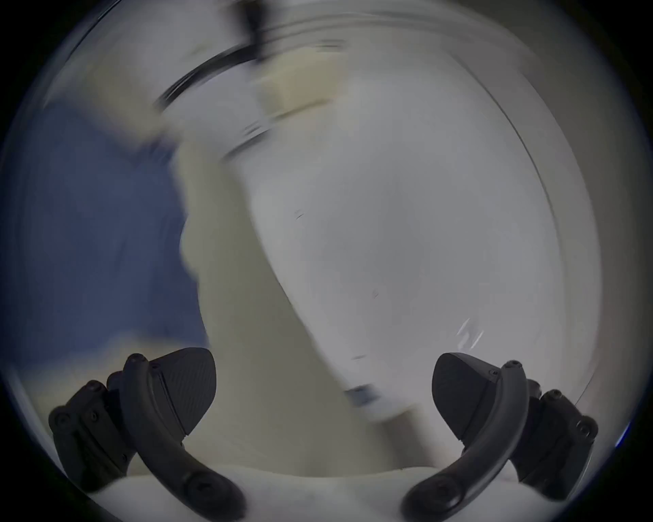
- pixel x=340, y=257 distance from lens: 1138 mm.
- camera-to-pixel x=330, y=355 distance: 1155 mm.
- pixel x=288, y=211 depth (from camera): 1139 mm.
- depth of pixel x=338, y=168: 1120 mm.
